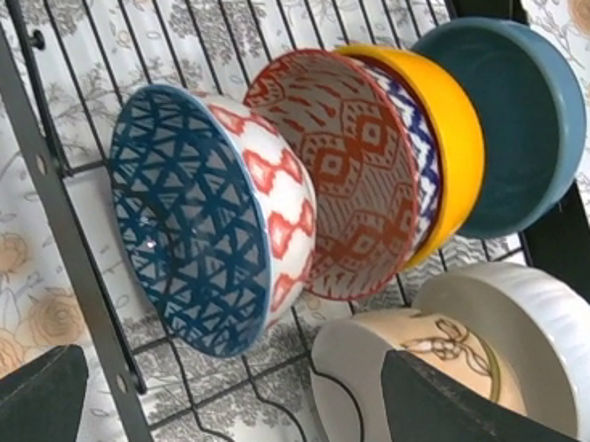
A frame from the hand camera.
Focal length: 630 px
From the hand's current position, the orange-rimmed bowl at (449,108) is to the right.
From the hand's current position, the blue bowl at (520,84) is to the right.
Ignoring sideways offset, the blue bowl at (520,84) is ahead of the fingertips along the gripper's axis by 18 centimetres.
Measured along the approach axis, the fingertips are short of the orange-rimmed bowl at (449,108) by 15 centimetres.
